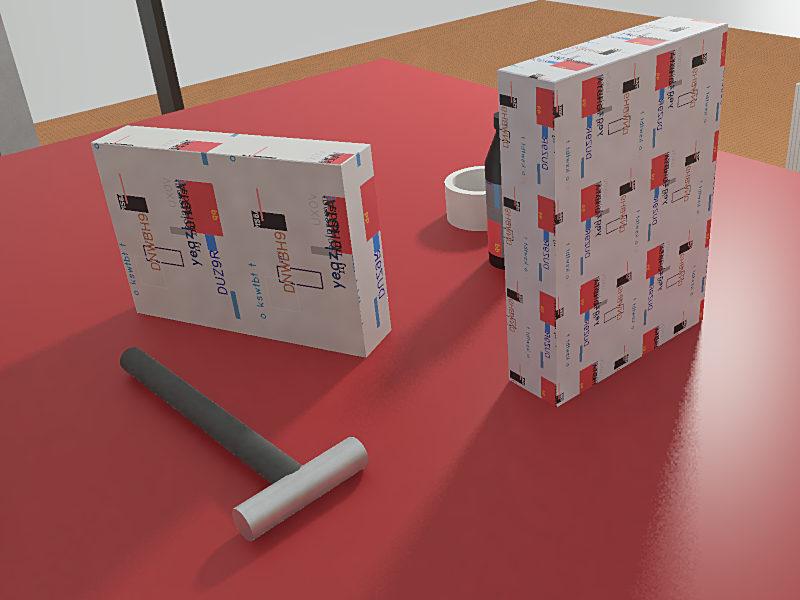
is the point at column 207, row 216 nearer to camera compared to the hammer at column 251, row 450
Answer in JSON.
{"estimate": false}
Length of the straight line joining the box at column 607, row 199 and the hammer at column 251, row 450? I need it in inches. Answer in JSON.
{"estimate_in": 13.5}
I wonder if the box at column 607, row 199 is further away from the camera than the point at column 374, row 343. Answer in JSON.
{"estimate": false}
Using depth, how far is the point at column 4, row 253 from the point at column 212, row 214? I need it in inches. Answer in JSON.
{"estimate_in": 17.7}
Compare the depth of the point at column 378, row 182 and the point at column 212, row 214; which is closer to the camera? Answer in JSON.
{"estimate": "point at column 212, row 214"}
